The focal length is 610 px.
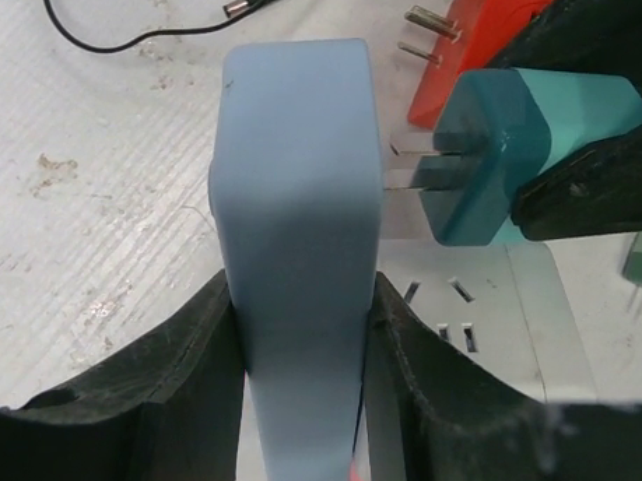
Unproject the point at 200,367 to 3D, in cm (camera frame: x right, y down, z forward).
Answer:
(-1.7, 1.8, 8.9)

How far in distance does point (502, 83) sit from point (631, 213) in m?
0.040

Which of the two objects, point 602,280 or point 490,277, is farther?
point 602,280

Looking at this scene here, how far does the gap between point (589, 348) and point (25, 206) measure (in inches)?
9.92

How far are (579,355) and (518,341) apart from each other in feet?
0.051

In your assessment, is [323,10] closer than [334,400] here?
No

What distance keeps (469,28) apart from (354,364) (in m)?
0.131

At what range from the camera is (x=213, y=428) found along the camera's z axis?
93 millimetres

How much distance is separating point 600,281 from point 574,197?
0.168m

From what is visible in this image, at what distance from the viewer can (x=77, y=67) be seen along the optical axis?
0.243 m

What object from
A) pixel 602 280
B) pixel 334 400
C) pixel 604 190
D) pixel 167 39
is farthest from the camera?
pixel 602 280

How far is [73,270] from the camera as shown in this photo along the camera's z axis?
0.820 feet

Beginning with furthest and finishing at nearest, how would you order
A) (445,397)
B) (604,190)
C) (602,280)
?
1. (602,280)
2. (604,190)
3. (445,397)

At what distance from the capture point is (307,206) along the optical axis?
0.093m

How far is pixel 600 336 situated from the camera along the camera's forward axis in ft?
0.902

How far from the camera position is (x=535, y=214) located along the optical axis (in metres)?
0.132

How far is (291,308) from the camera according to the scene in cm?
11.4

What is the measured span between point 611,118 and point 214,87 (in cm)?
16.5

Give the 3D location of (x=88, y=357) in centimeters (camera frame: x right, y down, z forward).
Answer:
(-9.6, 4.8, 25.4)

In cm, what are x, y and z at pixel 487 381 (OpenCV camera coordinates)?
(2.2, 1.8, 7.9)

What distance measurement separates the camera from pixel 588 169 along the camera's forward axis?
0.122 metres

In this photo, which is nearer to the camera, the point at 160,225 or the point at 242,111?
the point at 242,111

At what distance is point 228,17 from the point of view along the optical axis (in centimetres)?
24.3
